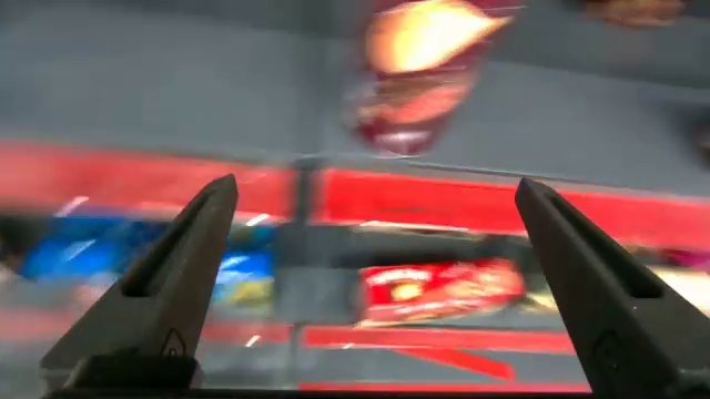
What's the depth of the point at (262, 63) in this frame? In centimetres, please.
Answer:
approx. 27.9 cm
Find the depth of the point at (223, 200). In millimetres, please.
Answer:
approx. 112 mm
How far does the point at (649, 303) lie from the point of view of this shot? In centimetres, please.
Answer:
approx. 7.3 cm
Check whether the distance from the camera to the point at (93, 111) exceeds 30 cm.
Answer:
no
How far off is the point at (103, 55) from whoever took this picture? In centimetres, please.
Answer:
approx. 25.9 cm
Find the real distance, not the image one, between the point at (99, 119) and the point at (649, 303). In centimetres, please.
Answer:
approx. 27.8 cm
